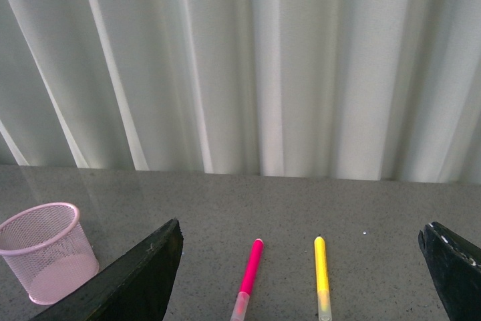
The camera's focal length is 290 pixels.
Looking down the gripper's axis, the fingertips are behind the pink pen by 15 centimeters.
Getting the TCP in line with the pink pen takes 5 centimeters to the left and 25 centimeters down.
